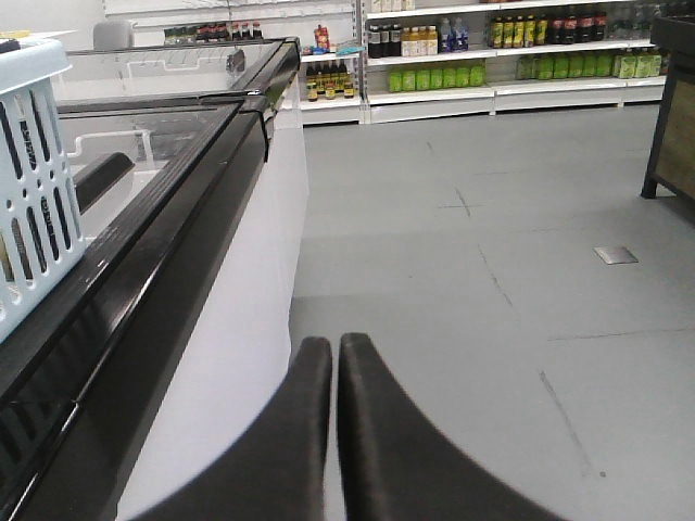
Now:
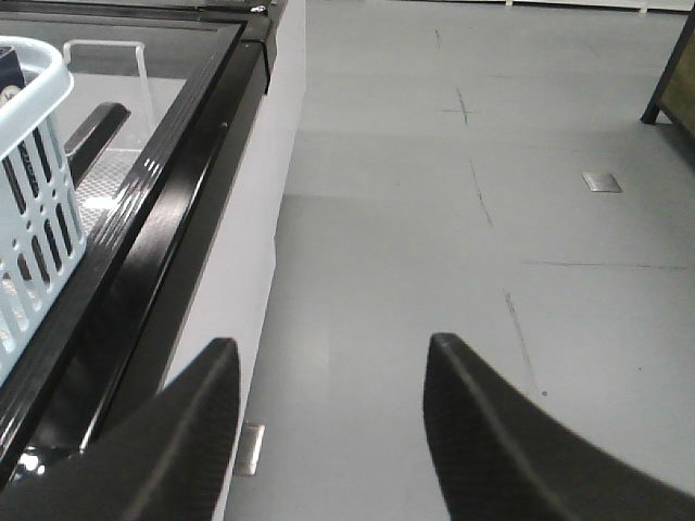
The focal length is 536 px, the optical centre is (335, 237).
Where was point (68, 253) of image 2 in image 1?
[67, 246]
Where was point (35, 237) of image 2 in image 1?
[30, 208]
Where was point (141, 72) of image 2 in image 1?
[148, 153]
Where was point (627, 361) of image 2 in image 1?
[684, 428]
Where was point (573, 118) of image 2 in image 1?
[574, 201]
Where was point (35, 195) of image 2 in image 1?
[32, 167]
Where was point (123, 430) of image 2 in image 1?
on the gripper
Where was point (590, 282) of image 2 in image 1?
[626, 351]
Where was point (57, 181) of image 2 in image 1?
[55, 164]
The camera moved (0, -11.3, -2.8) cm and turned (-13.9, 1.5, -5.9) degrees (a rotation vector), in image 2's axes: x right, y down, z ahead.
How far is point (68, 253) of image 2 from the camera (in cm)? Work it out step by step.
Same point in image 1: (67, 246)
Lens distortion: small
Corrected for the turn = (67, 246) rotated by (13.9, -1.5, 5.9) degrees = (47, 83)
Disparity in y = 83 - 253 = -170 px
Pixels from centre = 83 - 237 = -154 px
Depth = (focal length × move down - pixels from centre × move ahead) / disparity = (536 × (-11.3) - (-154) × (-2.8)) / (-170) = (-6056.8 - 431.2) / (-170) = -6488 / (-170) = 38.2 cm
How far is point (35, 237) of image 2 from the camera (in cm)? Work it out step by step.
Same point in image 1: (30, 208)
Lens distortion: small
Corrected for the turn = (30, 208) rotated by (13.9, -1.5, 5.9) degrees = (6, 37)
Disparity in y = 37 - 237 = -200 px
Pixels from centre = 37 - 237 = -200 px
Depth = (focal length × move down - pixels from centre × move ahead) / disparity = (536 × (-11.3) - (-200) × (-2.8)) / (-200) = (-6056.8 - 560) / (-200) = -6616.8 / (-200) = 33.1 cm
